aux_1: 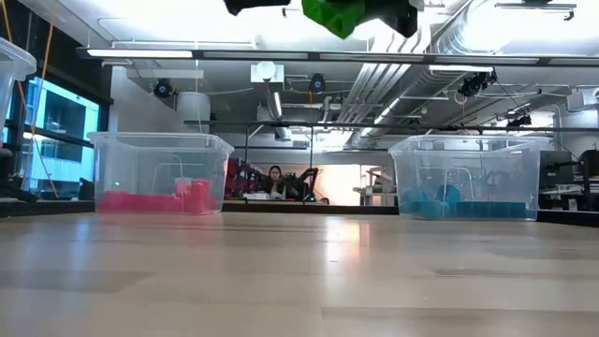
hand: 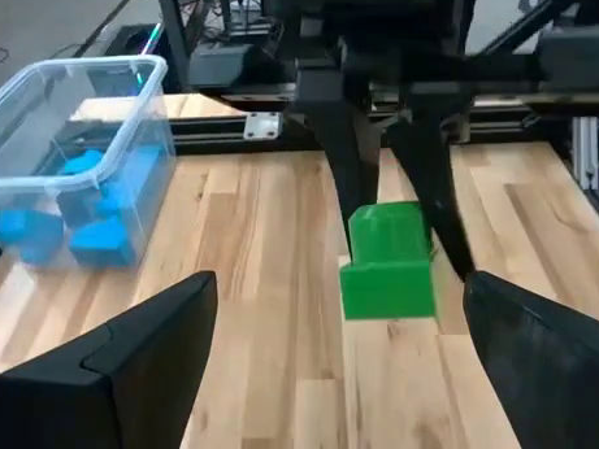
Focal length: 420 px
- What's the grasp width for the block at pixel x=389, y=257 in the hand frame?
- around 3.0 cm
